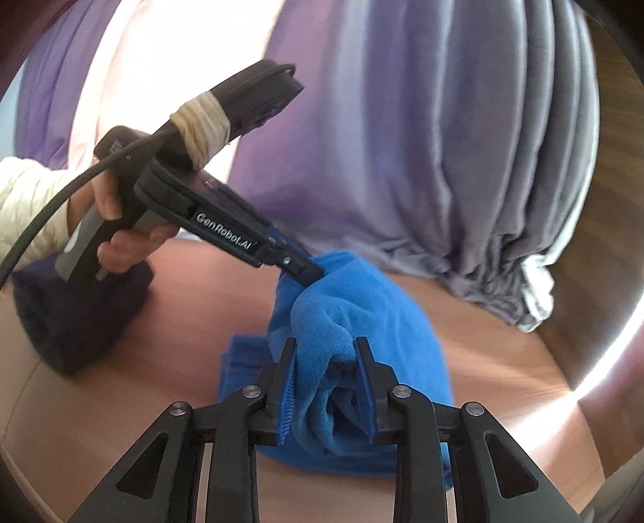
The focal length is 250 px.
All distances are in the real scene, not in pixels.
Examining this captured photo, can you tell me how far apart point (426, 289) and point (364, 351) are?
0.429 metres

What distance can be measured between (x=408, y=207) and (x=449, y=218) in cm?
8.7

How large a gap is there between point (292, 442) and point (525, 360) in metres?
0.473

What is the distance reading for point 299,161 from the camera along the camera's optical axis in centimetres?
37.3

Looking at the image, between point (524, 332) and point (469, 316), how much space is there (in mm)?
188

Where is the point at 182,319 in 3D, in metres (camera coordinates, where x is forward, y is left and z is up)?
(0.261, 0.175, -0.053)

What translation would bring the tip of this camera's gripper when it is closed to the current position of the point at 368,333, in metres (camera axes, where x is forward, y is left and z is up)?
(0.022, -0.026, 0.000)

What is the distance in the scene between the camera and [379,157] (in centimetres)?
43.0

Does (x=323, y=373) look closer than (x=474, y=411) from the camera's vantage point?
No

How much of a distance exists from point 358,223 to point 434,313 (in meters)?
0.230

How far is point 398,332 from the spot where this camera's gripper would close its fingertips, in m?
0.064

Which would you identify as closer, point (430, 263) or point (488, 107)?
point (488, 107)

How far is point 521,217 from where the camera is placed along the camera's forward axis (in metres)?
0.336

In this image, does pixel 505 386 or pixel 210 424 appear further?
pixel 505 386

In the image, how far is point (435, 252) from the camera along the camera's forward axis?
0.515 meters

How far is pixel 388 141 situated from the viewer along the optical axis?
1.325 ft

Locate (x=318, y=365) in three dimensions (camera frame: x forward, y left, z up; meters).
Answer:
(0.113, 0.004, -0.043)

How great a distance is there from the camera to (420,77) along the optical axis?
0.290 meters

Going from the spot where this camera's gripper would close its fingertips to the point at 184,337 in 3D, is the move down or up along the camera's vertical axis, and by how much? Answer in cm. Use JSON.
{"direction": "down", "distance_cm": 3.4}

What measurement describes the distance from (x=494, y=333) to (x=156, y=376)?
0.560 meters

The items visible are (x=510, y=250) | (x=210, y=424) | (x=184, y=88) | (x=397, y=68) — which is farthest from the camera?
(x=510, y=250)

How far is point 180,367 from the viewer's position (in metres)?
0.209

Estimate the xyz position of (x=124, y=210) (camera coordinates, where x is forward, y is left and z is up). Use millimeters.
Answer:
(87, 98, 32)

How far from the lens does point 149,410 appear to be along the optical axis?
156 mm

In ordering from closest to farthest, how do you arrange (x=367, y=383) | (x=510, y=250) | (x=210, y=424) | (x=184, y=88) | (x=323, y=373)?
(x=210, y=424) < (x=367, y=383) < (x=323, y=373) < (x=184, y=88) < (x=510, y=250)

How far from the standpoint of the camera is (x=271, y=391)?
7.8 centimetres

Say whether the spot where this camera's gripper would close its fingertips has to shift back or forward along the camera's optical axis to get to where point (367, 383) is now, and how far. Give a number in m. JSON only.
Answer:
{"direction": "back", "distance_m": 0.045}
